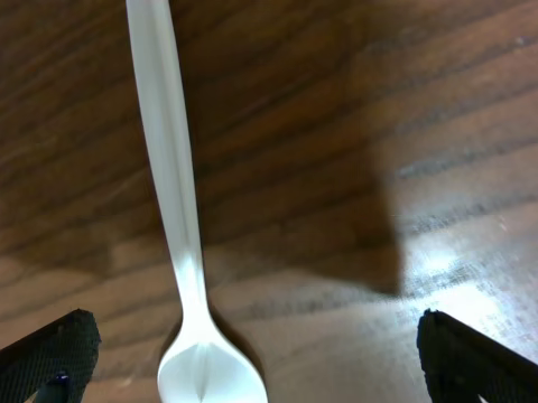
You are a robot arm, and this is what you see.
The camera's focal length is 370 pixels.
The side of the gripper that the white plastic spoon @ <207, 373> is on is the left.
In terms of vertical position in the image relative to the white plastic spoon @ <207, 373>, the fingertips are further up.
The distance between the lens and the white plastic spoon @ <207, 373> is 11.6 cm.
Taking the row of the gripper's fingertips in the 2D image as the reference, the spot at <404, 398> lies below it.
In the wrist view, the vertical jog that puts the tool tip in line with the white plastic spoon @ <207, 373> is 2.8 cm down.
